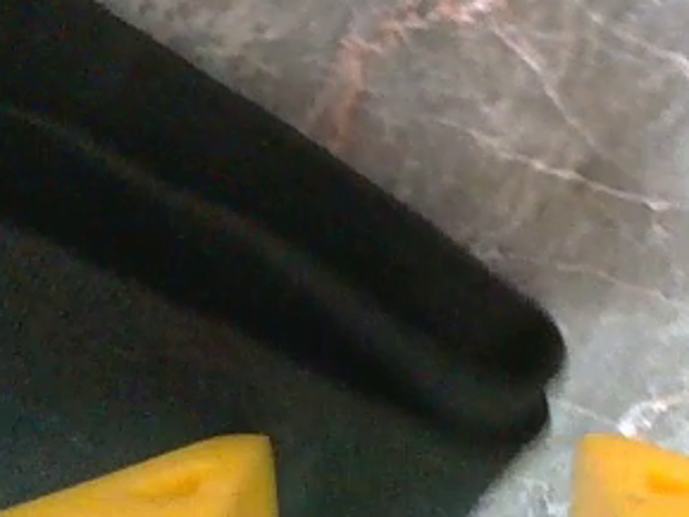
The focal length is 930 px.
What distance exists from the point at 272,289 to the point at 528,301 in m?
0.028

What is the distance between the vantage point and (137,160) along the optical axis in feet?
0.300

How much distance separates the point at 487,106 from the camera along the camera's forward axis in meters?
0.092

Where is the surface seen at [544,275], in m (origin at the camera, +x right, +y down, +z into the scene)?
(0.022, 0.002, 0.103)

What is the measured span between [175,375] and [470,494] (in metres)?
0.037

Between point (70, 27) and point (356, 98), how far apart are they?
27 millimetres

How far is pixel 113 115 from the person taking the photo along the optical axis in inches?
3.52

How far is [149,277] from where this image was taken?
96mm

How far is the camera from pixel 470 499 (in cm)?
11.2

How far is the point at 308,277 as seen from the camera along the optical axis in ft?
0.313

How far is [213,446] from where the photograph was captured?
9.0 centimetres

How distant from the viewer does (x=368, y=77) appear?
0.090 m

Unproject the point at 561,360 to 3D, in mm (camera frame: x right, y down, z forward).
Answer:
(24, 11, 105)

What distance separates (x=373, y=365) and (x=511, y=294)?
17 mm

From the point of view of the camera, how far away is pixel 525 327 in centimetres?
10.2

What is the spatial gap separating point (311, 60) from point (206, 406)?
3.9 cm

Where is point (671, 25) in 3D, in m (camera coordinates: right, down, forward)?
(0.032, -0.023, 0.087)
